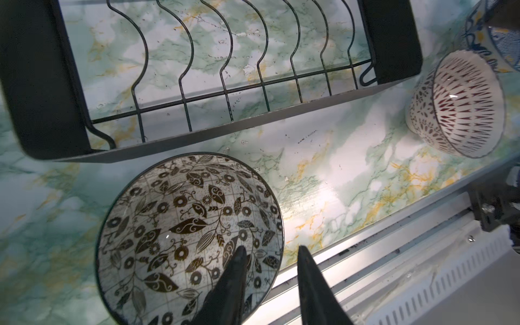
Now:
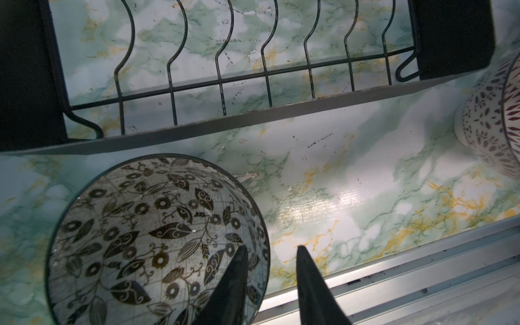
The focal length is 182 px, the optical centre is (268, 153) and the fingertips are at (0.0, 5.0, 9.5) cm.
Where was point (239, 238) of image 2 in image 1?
[251, 223]
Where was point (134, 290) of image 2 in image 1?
[163, 280]
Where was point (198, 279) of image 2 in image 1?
[217, 265]
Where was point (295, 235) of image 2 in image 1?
[294, 217]
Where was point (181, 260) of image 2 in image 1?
[200, 251]
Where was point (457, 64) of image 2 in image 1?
[402, 72]
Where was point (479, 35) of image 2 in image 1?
[411, 50]
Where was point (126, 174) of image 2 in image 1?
[159, 173]
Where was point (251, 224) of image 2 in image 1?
[263, 206]
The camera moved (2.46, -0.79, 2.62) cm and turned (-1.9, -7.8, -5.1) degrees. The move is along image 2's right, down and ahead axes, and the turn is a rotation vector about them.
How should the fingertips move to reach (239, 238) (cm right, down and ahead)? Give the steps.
In image 1: (251, 223)
Lens distortion: small
With the camera's turn undone = (251, 223) rotated by (1.9, 7.8, 5.1) degrees = (270, 215)
Disparity in x = 270 - 239 = 31 px
Pixels from centre = 270 - 268 = 2 px
Depth = (focal length * move right - pixels from centre * move ahead) / disparity = (182 * 2.46 - 2 * 2.62) / 31 = (447.72 - 5.24) / 31 = 442.48 / 31 = 14.3 cm
Right of the camera: about -2.2 cm
Down from the camera: about 6.3 cm
From the fingertips = (right, down, depth) - fingertips = (-2.2, 6.3, 14.3) - (0.0, 5.0, 9.5) = (-2.2, 1.3, 4.8) cm
Between the fingers? no
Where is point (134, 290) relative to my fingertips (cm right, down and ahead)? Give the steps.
In image 1: (163, 280)
Lens distortion: small
With the camera's turn undone = (163, 280) rotated by (1.9, 7.8, 5.1) degrees = (186, 255)
Disparity in x = 186 - 134 = 52 px
Pixels from centre = 186 - 268 = -82 px
Depth = (focal length * move right - pixels from centre * move ahead) / disparity = (182 * 2.46 - (-82) * 2.62) / 52 = (447.72 - (-214.84)) / 52 = 662.56 / 52 = 12.7 cm
Right of the camera: about -9.3 cm
Down from the camera: about 8.9 cm
From the fingertips = (right, down, depth) - fingertips = (-9.3, 8.9, 12.7) - (0.0, 5.0, 9.5) = (-9.3, 3.9, 3.2) cm
Between the fingers? no
